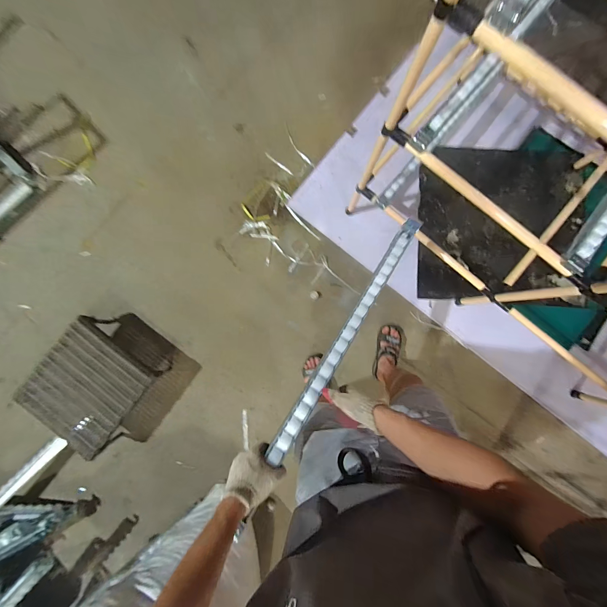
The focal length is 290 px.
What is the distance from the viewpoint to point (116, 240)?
1.397 metres

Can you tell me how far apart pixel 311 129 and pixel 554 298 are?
137.7cm

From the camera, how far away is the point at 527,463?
138.2 centimetres

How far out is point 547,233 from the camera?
3.653 ft

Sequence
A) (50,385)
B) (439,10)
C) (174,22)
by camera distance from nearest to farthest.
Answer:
(439,10) < (50,385) < (174,22)

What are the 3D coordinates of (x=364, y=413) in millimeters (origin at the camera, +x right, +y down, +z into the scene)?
(112, 206, 546)

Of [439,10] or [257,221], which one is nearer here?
[439,10]

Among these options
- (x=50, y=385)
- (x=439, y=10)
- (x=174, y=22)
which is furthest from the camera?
(x=174, y=22)

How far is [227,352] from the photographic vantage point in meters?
1.391

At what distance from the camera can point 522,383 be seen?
1.378 m

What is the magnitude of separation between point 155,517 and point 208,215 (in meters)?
1.444

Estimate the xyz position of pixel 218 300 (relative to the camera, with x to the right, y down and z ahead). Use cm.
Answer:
(-41.9, -1.5, 139.1)

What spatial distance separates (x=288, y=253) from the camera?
138.9 cm

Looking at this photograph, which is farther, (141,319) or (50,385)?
(141,319)

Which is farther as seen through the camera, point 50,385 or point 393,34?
point 393,34

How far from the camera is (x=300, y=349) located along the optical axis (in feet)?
4.519

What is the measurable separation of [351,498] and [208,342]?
108.4 cm

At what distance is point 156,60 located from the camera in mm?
1504

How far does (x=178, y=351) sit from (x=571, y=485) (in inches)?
75.97

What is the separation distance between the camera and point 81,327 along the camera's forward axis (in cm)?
114.3

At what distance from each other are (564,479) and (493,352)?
654 mm

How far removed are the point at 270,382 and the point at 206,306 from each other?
477 millimetres

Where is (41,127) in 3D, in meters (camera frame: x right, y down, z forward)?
(-1.241, -0.833, 1.312)
